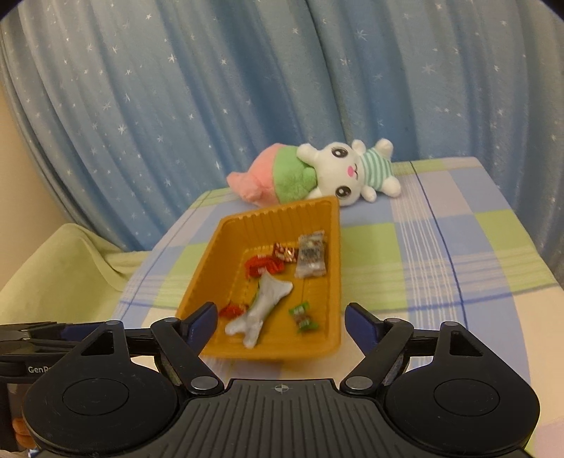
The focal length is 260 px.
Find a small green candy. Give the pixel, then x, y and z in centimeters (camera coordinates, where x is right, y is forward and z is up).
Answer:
(303,319), at (2.8, 32.0, -9.5)

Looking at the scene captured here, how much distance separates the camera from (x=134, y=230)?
3.753 feet

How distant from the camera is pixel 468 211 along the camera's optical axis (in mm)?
369

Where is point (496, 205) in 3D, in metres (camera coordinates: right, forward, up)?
(0.383, 0.350, 0.069)

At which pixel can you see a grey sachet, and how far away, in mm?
[311, 259], 385 mm

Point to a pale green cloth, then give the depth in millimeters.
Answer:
(60, 268), 938 millimeters

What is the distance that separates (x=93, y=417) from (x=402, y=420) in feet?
0.217

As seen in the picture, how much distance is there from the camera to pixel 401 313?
0.960 ft

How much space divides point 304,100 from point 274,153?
0.172 meters

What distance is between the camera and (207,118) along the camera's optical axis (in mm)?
696

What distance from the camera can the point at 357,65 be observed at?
502mm

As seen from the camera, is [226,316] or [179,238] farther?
[179,238]

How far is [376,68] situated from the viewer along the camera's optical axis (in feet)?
1.719

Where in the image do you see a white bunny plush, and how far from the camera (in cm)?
[353,169], 45.4 cm

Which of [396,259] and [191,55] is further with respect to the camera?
[191,55]

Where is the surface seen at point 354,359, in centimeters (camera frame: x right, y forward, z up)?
(8.3, 27.1, -13.2)

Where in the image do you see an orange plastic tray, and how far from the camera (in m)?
[212, 261], 0.407 m

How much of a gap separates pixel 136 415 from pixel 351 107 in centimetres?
67.2

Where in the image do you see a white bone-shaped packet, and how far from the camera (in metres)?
(263,307), 0.346 metres

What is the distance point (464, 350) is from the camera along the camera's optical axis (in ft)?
0.226

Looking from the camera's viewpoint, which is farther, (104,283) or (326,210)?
(104,283)

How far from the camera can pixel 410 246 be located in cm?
36.5

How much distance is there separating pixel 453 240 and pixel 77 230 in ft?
4.933
